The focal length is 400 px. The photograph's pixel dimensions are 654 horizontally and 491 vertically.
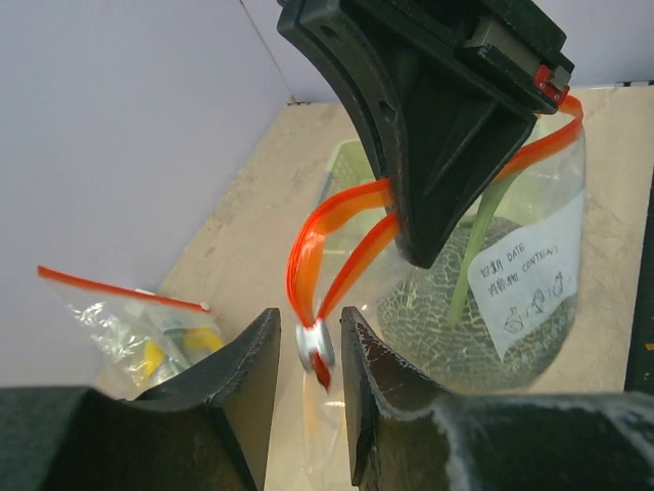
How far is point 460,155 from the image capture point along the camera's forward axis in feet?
0.544

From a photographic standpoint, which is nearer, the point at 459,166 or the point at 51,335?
the point at 459,166

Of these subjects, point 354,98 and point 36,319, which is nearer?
point 354,98

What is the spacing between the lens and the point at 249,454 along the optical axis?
3.31 inches

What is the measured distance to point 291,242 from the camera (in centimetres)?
66.2

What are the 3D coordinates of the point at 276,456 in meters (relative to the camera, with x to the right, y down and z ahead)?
(-0.066, 0.245, 0.467)

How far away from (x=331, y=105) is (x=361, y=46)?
77.0 centimetres

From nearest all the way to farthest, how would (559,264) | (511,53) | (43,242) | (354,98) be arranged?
(511,53) < (354,98) < (559,264) < (43,242)

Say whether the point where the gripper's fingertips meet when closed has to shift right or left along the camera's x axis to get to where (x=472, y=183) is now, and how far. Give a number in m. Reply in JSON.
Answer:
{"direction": "right", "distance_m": 0.070}

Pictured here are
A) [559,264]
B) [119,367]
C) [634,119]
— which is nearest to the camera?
[559,264]

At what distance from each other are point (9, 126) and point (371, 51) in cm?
61.7

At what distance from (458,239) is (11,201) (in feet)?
2.032

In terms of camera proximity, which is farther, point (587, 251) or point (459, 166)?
point (587, 251)

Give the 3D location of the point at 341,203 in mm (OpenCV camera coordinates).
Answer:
(4, -19, 161)

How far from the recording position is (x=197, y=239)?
0.773m

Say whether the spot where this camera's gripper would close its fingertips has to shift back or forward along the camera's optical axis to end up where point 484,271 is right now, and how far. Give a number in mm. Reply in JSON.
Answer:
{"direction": "forward", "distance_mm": 47}

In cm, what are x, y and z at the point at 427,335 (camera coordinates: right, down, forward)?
(5.1, 4.6, 21.2)

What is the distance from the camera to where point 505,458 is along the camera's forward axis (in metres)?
0.030

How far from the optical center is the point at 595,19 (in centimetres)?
55.8

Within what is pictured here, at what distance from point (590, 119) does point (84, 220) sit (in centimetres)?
78.0

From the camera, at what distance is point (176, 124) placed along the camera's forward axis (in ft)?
2.394

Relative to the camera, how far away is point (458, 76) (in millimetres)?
140

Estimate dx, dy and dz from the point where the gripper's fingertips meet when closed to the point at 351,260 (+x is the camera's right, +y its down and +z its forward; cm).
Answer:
(1.6, -2.0, 1.8)

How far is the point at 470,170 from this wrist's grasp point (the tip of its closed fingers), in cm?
9.3

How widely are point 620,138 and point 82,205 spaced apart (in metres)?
0.790

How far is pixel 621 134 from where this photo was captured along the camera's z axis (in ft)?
1.735

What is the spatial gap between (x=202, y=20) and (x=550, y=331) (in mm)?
798
